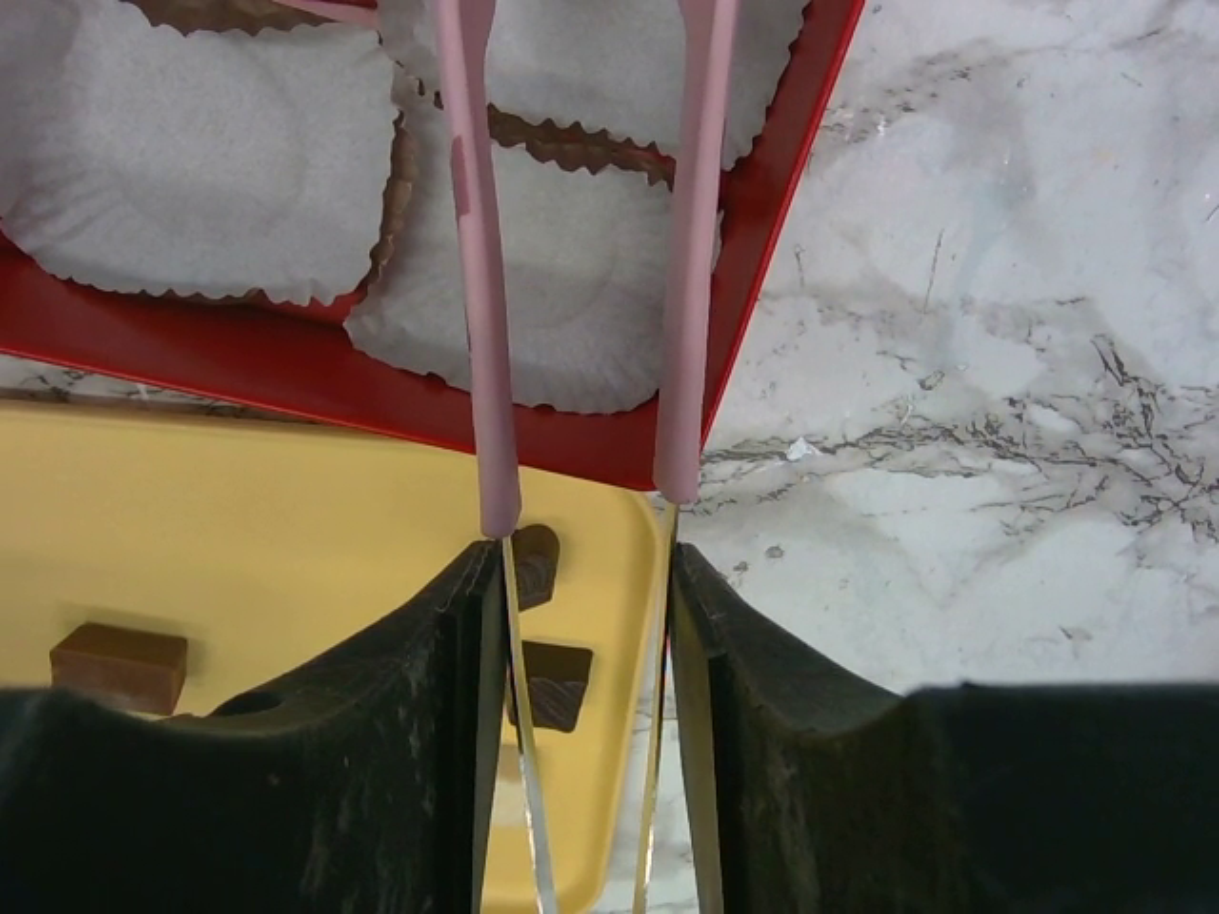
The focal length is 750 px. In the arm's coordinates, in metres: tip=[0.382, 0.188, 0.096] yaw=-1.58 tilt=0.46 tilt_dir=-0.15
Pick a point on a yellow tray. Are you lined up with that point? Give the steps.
Yellow tray: pixel (256, 541)
Where the gripper would land: (578, 423)
Gap right in the picture: about -0.101 m
Gap up in the picture: about -0.035 m
Picture right, in the arm's axes = (cos(yaw), sin(yaw)) = (cos(-1.58), sin(-1.58)) = (-0.009, -1.000)
Picture up, in the arm's axes = (-sin(yaw), cos(yaw)) = (1.000, -0.009)
Move = gap right * picture right + gap up * picture up = -0.101 * (-0.009, -1.000) + (-0.035) * (1.000, -0.009) = (-0.034, 0.101) m
Target = tip + move = (0.382, 0.188) + (-0.034, 0.101) = (0.348, 0.289) m
Distance to move = sqrt((-0.034)^2 + 0.101^2) = 0.107 m
Lined up (within 0.02 m)? 0.107 >= 0.02, so no
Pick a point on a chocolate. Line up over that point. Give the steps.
Chocolate: pixel (134, 671)
Where the gripper would land: (578, 423)
Gap right in the picture: about -0.141 m
Gap up in the picture: about -0.070 m
Picture right, in the arm's axes = (cos(yaw), sin(yaw)) = (cos(-1.58), sin(-1.58)) = (-0.009, -1.000)
Picture up, in the arm's axes = (-sin(yaw), cos(yaw)) = (1.000, -0.009)
Move = gap right * picture right + gap up * picture up = -0.141 * (-0.009, -1.000) + (-0.070) * (1.000, -0.009) = (-0.069, 0.142) m
Target = tip + move = (0.382, 0.188) + (-0.069, 0.142) = (0.313, 0.330) m
Distance to move = sqrt((-0.069)^2 + 0.142^2) = 0.158 m
Lined up before the move (within 0.02 m)? 0.158 >= 0.02, so no
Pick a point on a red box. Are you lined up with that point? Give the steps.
Red box: pixel (259, 357)
Where the gripper would land: (578, 423)
Gap right in the picture: about -0.070 m
Gap up in the picture: about 0.034 m
Picture right, in the arm's axes = (cos(yaw), sin(yaw)) = (cos(-1.58), sin(-1.58)) = (-0.009, -1.000)
Picture up, in the arm's axes = (-sin(yaw), cos(yaw)) = (1.000, -0.009)
Move = gap right * picture right + gap up * picture up = -0.070 * (-0.009, -1.000) + 0.034 * (1.000, -0.009) = (0.035, 0.070) m
Target = tip + move = (0.382, 0.188) + (0.035, 0.070) = (0.417, 0.258) m
Distance to move = sqrt(0.035^2 + 0.070^2) = 0.078 m
Lined up (within 0.02 m)? 0.078 >= 0.02, so no
